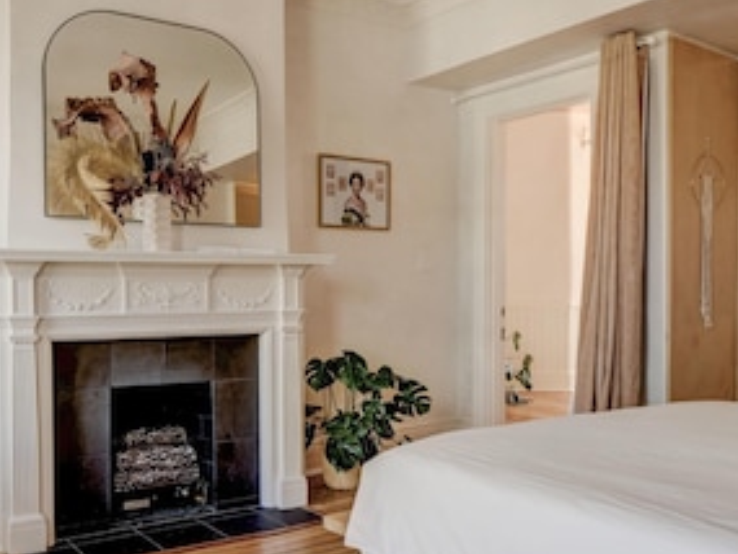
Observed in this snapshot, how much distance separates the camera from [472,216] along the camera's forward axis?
5707mm

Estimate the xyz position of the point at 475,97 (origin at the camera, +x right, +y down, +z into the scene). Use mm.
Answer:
(713, -1212, 5682)

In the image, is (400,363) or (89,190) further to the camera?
(400,363)

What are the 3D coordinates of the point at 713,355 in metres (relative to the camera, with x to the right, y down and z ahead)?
(1.96, 0.46, 4.73)

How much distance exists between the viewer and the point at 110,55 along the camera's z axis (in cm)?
405

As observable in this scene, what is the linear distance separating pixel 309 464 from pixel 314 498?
1.41 feet

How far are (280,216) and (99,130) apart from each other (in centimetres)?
105

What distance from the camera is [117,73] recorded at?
406cm

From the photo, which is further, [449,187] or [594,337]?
[449,187]

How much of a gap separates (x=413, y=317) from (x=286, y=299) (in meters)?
1.29

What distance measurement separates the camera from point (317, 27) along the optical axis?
5113mm

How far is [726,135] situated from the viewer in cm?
485

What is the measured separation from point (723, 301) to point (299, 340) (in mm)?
2460

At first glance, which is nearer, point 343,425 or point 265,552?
point 265,552

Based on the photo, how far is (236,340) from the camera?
447 cm

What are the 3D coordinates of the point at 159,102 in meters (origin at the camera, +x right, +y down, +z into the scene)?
(-1.07, -0.88, 4.19)

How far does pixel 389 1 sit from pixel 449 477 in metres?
4.04

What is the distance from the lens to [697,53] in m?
4.65

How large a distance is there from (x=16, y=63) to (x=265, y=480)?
242 cm

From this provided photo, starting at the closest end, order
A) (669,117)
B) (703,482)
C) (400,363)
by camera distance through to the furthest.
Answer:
(703,482) < (669,117) < (400,363)

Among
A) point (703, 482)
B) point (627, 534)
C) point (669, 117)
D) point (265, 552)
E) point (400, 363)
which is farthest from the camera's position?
point (400, 363)

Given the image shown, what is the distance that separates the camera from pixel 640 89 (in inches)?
177

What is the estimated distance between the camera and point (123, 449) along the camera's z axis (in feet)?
13.7
